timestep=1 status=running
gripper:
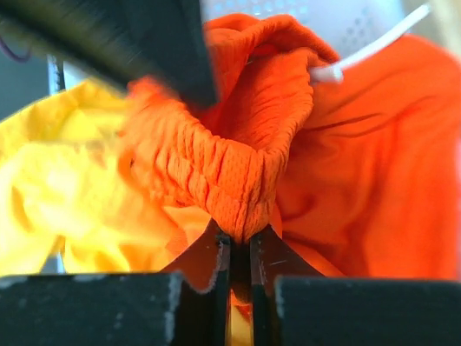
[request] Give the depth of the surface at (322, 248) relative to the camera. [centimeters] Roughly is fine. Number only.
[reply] 22
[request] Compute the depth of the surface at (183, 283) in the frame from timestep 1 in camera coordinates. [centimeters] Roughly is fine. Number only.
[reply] 4
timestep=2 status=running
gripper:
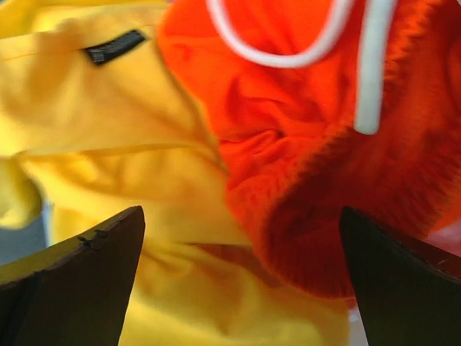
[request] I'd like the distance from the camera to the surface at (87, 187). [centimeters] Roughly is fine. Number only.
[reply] 18
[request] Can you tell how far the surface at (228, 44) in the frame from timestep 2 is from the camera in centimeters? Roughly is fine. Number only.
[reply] 17
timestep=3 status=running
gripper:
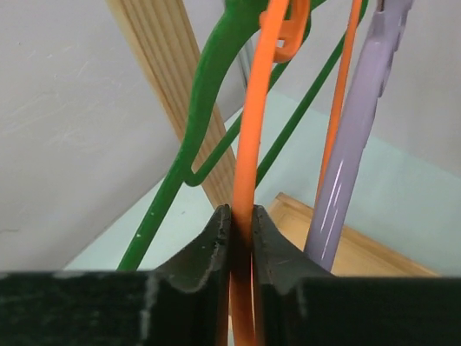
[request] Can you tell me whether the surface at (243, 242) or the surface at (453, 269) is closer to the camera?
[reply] surface at (243, 242)
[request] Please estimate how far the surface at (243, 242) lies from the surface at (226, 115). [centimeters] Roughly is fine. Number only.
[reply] 78
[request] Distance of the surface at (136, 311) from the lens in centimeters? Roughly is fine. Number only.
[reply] 3
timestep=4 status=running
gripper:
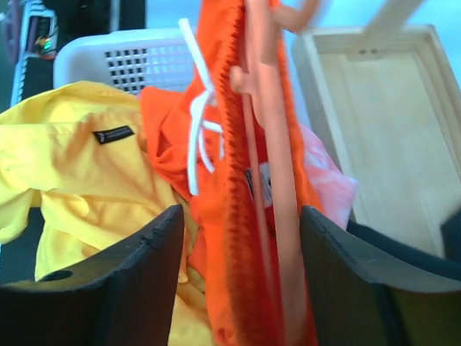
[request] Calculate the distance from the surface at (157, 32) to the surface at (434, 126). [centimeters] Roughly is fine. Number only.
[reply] 45
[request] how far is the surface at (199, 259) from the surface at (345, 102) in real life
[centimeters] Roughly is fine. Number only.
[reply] 34
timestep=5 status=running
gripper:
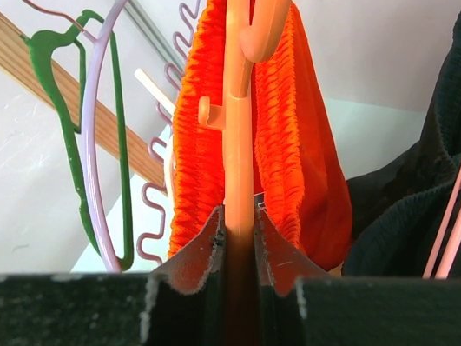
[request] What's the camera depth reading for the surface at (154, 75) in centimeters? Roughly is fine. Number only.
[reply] 96
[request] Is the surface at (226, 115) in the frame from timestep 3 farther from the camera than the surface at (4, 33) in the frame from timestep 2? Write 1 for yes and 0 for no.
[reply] 1
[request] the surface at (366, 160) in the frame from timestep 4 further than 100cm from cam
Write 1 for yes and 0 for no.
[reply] 0
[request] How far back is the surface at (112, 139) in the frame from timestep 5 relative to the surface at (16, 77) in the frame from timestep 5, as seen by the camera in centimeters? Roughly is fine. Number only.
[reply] 12
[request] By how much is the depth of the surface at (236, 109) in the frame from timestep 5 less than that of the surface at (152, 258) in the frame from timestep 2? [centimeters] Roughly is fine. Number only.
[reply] 5
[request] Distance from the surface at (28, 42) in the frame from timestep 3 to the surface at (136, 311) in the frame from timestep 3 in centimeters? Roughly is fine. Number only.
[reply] 57
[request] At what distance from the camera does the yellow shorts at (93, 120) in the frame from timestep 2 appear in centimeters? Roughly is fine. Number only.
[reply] 17
